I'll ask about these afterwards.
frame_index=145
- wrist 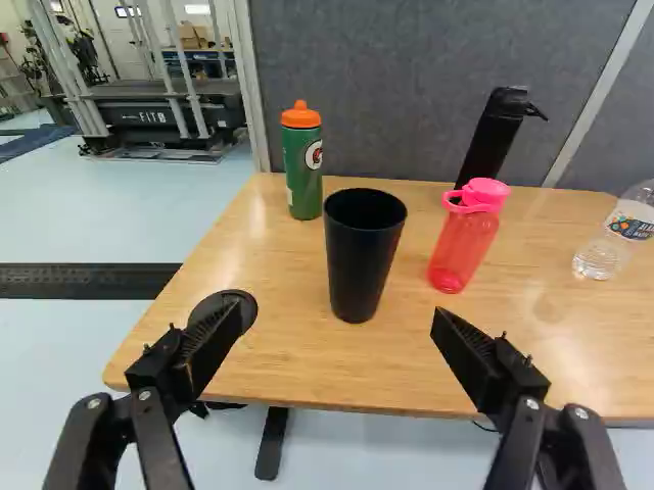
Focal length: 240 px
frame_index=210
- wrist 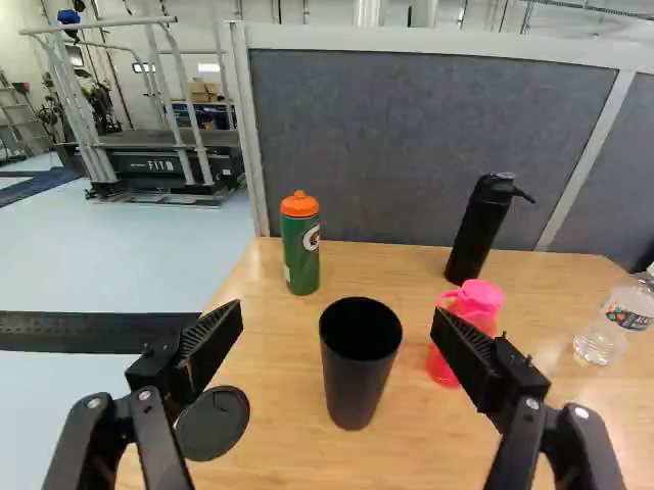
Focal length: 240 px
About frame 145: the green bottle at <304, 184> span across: 0.073 m
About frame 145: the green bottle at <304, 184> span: 0.218 m
